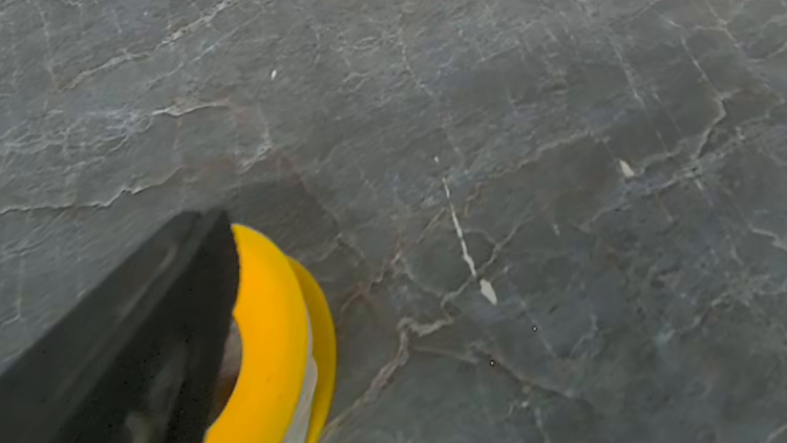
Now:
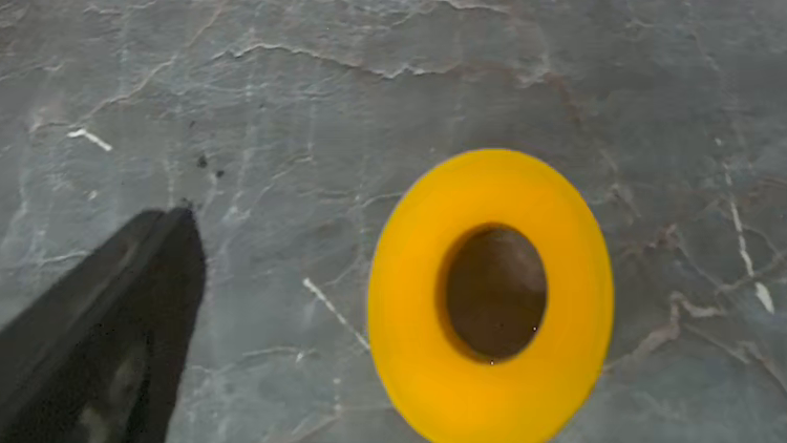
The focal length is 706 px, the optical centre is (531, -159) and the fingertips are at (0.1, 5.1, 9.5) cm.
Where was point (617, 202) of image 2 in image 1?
[342, 250]
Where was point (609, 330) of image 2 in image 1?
[331, 384]
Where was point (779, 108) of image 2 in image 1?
[489, 111]
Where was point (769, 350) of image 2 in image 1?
[496, 341]
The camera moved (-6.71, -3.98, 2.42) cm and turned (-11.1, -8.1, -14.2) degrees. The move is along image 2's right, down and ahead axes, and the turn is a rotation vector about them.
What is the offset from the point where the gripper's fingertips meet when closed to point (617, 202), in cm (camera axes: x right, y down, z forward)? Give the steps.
In image 1: (342, 250)
Lens distortion: small
Without the rotation = (342, 250) rotated by (11.1, 8.1, 14.2) degrees = (388, 36)
Shift in x = 388 − 617 = -229 px
Pixels from centre = 388 − 531 = -143 px
Depth = (focal length × move right − pixels from centre × move ahead) ÷ shift = (706 × (-6.71) − (-143) × 2.42) ÷ (-229) = (-4737.26 − (-346.06)) ÷ (-229) = -4391.2 ÷ (-229) = 19.2 cm
Right of the camera ≈ 2.3 cm
Down from the camera ≈ 9.2 cm
Offset = (right, down, depth) − fingertips = (2.3, 9.2, 19.2) − (0.1, 5.1, 9.5) = (2.2, 4.1, 9.7) cm
Between the fingers? no
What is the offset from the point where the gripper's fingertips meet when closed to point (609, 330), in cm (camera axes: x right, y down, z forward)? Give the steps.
In image 1: (331, 384)
Lens distortion: small
Without the rotation = (331, 384) rotated by (11.1, 8.1, 14.2) degrees = (357, 136)
Shift in x = 357 − 609 = -252 px
Pixels from centre = 357 − 531 = -174 px
Depth = (focal length × move right − pixels from centre × move ahead) ÷ shift = (706 × (-6.71) − (-174) × 2.42) ÷ (-252) = (-4737.26 − (-421.08)) ÷ (-252) = -4316.18 ÷ (-252) = 17.1 cm
Right of the camera ≈ 1.9 cm
Down from the camera ≈ 11.1 cm
Offset = (right, down, depth) − fingertips = (1.9, 11.1, 17.1) − (0.1, 5.1, 9.5) = (1.8, 6.0, 7.6) cm
Between the fingers? no
